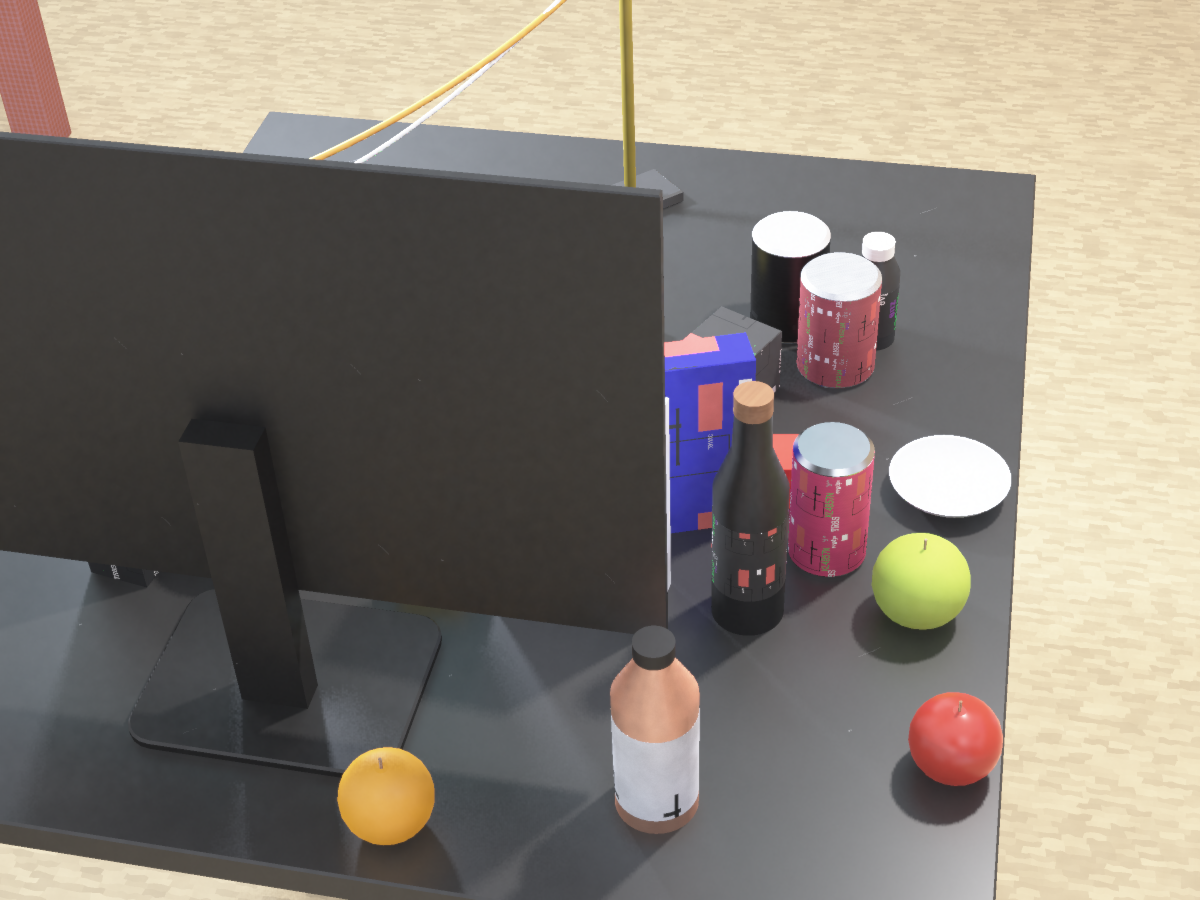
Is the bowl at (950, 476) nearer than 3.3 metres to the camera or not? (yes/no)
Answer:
yes
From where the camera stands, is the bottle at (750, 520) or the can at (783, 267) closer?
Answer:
the bottle
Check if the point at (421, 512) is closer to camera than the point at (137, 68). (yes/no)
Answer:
yes
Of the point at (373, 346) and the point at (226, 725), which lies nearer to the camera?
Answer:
the point at (373, 346)
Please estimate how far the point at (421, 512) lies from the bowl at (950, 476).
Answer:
roughly 0.54 metres
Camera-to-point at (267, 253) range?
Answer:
roughly 1.17 metres
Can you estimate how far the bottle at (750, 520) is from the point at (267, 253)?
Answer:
roughly 0.44 metres
